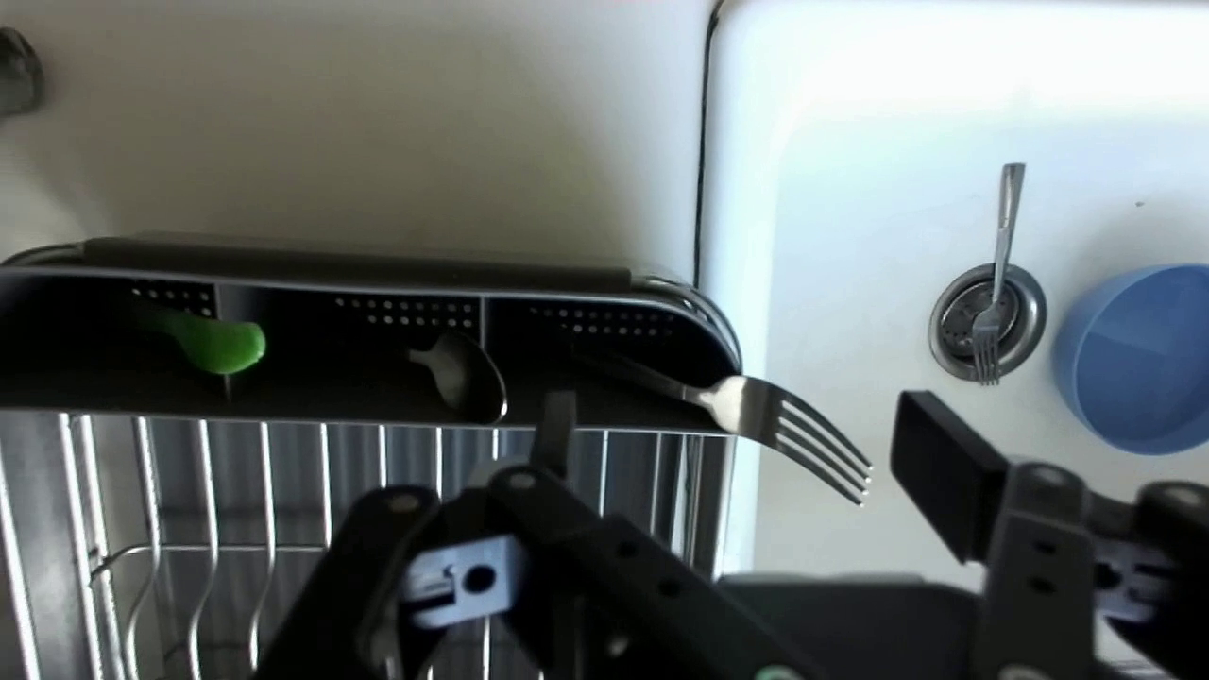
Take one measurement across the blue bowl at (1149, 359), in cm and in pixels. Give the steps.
True size: about 16.5 cm
Edges: (1129, 271), (1129, 452)
Apparent size = 452 - 271 = 181 px
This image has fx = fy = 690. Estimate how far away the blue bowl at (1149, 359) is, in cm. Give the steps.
Distance = focal length * true size / apparent size = 690 * 16.5 / 181 = 62.9 cm
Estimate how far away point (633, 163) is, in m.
0.398
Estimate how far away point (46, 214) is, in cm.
37.8
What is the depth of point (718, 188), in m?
0.395
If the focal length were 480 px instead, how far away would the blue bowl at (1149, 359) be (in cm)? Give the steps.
Distance = focal length * true size / apparent size = 480 * 16.5 / 181 = 43.8 cm
